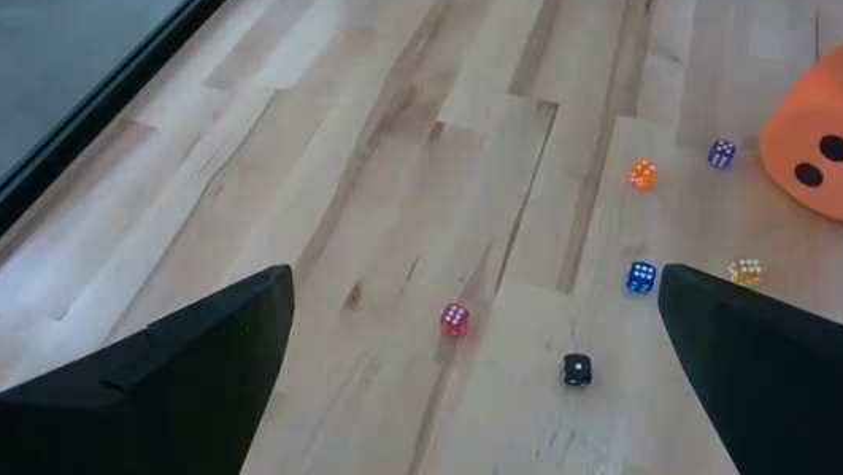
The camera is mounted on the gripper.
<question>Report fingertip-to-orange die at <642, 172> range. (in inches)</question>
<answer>About 10.6 in</answer>
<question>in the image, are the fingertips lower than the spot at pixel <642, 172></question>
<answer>Yes</answer>
